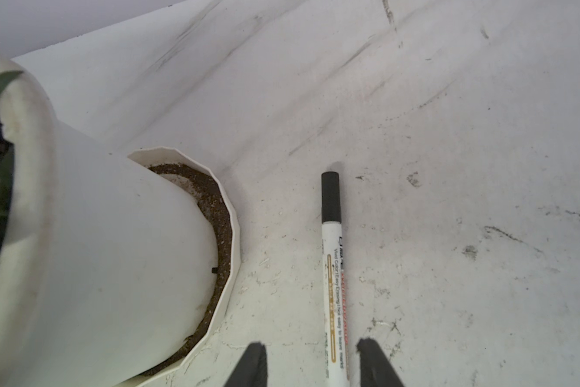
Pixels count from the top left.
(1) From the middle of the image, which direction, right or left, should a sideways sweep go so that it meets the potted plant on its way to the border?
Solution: Left.
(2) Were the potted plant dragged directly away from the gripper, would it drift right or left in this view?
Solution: Left.
